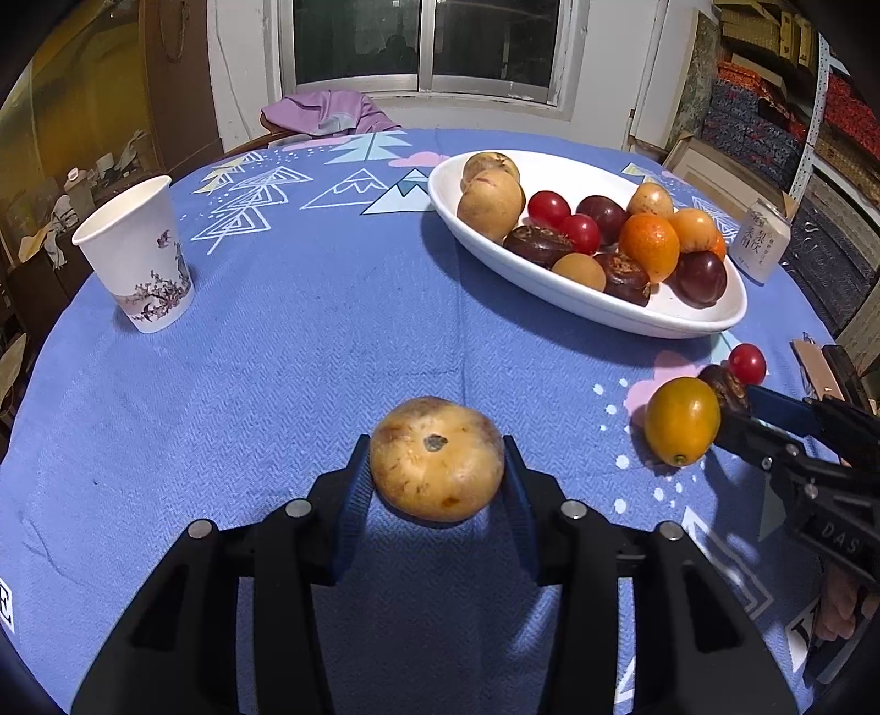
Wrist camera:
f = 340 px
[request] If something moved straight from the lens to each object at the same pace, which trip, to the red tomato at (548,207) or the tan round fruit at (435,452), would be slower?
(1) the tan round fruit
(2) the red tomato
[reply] 2
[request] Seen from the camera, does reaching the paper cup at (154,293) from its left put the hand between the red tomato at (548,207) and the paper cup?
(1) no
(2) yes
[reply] 1
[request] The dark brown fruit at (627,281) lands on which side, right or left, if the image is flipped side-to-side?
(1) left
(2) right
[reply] 1
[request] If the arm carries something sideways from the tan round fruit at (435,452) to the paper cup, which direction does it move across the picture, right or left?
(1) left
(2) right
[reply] 1
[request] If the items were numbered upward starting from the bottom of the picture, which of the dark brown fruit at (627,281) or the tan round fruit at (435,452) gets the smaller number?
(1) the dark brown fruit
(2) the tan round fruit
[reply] 2
